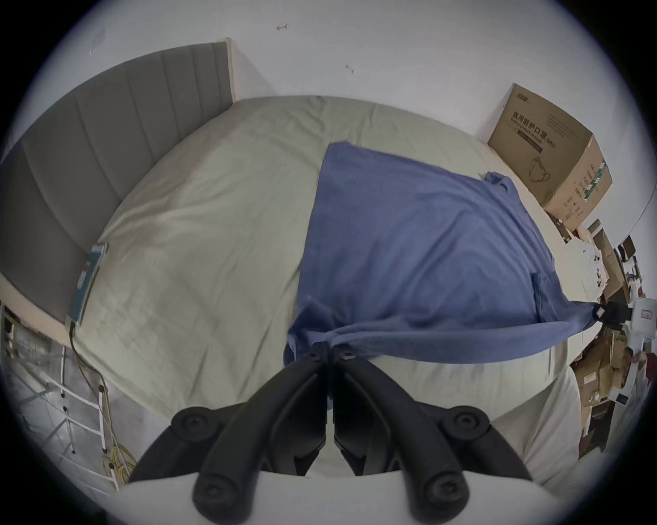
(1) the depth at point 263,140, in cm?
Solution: 39.9 centimetres
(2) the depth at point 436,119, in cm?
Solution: 76.8 centimetres
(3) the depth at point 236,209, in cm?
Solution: 27.1 centimetres
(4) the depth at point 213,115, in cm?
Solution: 56.0 centimetres
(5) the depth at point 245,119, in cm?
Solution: 49.9 centimetres
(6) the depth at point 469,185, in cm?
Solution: 37.5 centimetres
